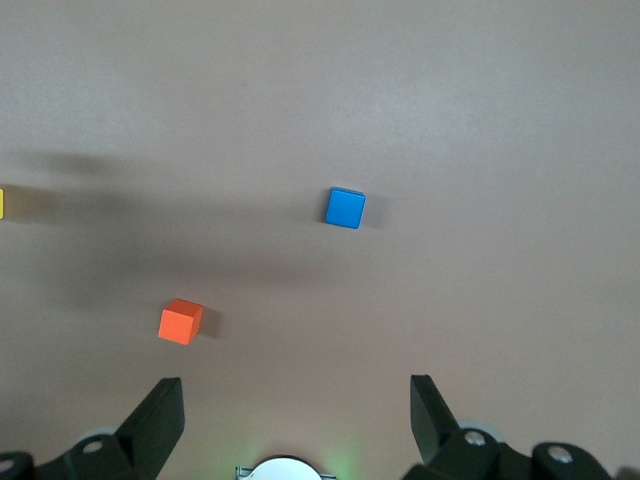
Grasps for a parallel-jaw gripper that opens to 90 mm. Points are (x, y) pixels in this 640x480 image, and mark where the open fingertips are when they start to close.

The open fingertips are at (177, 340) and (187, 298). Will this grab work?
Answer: Yes

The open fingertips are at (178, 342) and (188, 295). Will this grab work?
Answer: Yes

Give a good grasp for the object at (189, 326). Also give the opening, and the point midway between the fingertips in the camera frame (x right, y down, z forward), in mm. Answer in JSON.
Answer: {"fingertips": [[157, 317], [209, 314]], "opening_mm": 88, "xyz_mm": [-227, 122, 632]}

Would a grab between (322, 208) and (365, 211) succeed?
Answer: Yes

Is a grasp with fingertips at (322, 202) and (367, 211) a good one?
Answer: Yes

